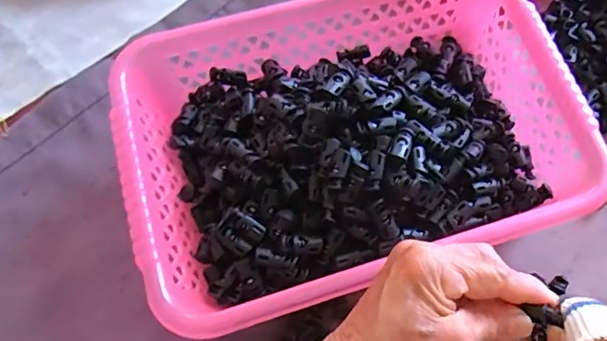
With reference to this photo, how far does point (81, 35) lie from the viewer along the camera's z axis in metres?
0.493

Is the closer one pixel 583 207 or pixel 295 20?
pixel 583 207

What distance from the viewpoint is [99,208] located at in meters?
0.426

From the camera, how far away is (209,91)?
0.420 meters

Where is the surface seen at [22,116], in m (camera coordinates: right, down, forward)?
(-0.226, -0.043, 0.463)

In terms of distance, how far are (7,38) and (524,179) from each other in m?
0.460

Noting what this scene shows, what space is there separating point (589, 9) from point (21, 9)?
20.12 inches

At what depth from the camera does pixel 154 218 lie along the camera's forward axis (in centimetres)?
33.9

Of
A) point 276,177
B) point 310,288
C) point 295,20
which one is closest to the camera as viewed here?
point 310,288

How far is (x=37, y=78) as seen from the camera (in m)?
0.480

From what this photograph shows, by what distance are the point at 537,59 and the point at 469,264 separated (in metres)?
0.201

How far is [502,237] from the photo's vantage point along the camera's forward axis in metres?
0.305

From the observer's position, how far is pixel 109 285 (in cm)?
39.7

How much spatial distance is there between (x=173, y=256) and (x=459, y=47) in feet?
0.950

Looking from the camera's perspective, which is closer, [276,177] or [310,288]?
[310,288]

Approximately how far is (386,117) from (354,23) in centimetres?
10.2

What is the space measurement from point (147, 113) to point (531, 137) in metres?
0.287

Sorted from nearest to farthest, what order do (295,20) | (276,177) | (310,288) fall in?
(310,288) → (276,177) → (295,20)

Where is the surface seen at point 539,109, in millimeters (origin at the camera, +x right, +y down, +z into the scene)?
(178, -46, 364)

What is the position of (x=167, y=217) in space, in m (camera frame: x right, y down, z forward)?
(-0.088, 0.032, 0.353)

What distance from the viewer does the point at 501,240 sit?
0.999 ft

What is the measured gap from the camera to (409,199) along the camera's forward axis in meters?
0.330

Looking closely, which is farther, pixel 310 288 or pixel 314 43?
pixel 314 43
